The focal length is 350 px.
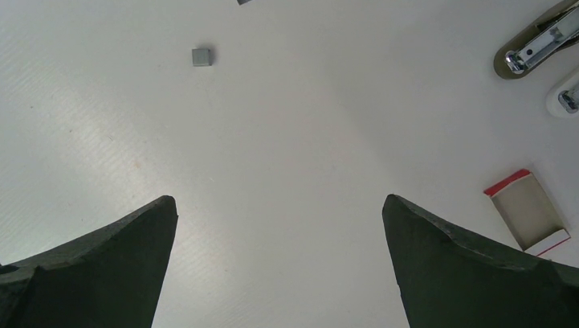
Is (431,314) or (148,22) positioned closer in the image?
(431,314)

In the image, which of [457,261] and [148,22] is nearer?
[457,261]

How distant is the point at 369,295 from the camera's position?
30.3 centimetres

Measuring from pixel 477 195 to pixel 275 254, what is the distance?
17.5 centimetres

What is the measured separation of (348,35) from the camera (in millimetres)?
268

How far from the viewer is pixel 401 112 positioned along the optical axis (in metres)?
0.28

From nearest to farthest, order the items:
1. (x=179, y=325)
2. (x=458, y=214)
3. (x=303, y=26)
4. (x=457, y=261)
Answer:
(x=457, y=261) → (x=303, y=26) → (x=458, y=214) → (x=179, y=325)

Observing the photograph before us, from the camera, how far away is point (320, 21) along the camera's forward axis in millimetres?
267

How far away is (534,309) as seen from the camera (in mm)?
62

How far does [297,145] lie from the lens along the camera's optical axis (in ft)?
0.93

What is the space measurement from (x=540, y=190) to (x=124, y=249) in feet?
1.02

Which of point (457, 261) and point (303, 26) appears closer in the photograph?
point (457, 261)

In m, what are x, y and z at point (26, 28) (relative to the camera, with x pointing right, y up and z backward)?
(-0.213, 0.110, -0.272)

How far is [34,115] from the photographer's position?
28.4 centimetres

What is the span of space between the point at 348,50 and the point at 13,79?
27.6 centimetres

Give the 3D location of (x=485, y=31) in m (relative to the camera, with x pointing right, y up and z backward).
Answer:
(0.151, 0.102, -0.266)

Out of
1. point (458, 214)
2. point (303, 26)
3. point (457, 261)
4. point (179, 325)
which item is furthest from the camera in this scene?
point (179, 325)

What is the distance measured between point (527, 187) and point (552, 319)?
0.27m

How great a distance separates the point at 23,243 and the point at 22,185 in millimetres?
54

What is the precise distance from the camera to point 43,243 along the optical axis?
0.30 metres

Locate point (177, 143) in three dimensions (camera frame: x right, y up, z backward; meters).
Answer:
(-0.093, 0.017, -0.285)

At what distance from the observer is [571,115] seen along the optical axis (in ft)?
0.89

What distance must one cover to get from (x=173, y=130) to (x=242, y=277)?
0.460 ft
